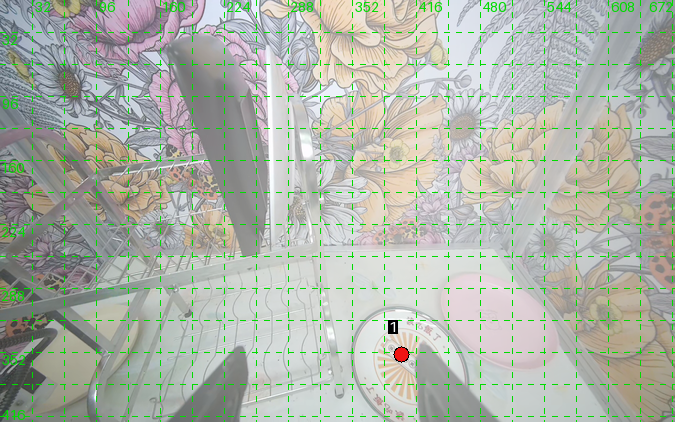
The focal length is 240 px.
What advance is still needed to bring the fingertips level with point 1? 23.1 cm.
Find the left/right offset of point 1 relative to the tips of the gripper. 13.7 cm to the right.
